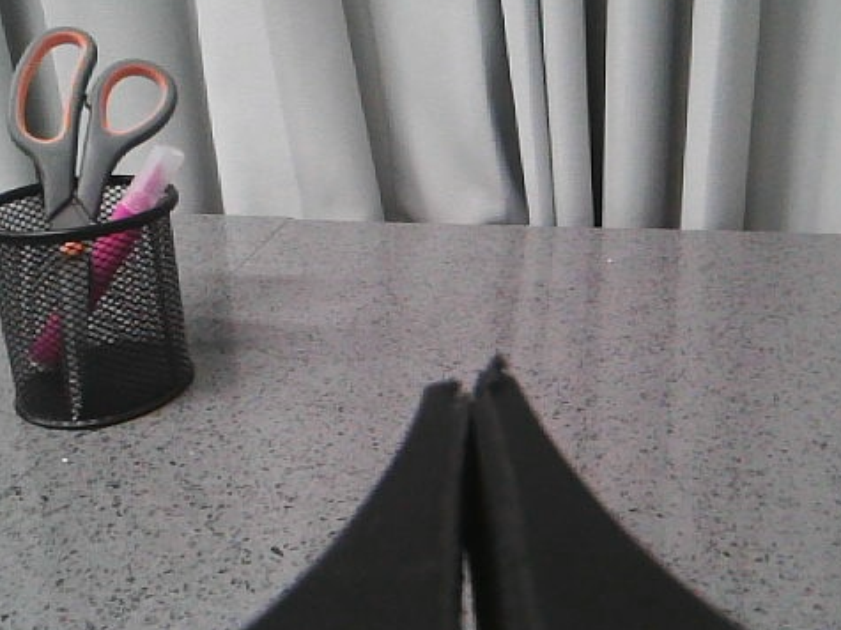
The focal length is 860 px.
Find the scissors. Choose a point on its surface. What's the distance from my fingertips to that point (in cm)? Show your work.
Where the fingertips would meet: at (478, 443), depth ≈ 11.7 cm
Scissors: at (71, 199), depth ≈ 43.9 cm
Ahead = object depth − fingertip depth = 43.9 − 11.7 = 32.2 cm
Right of the fingertips ≈ -20.3 cm
Down from the fingertips ≈ -3.6 cm
Distance = √(ahead² + right² + down²) = √(32.2² + (-20.3)² + (-3.6)²) = 38.2 cm
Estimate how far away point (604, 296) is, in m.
0.53
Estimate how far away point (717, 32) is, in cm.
59.7
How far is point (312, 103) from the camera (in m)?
0.65
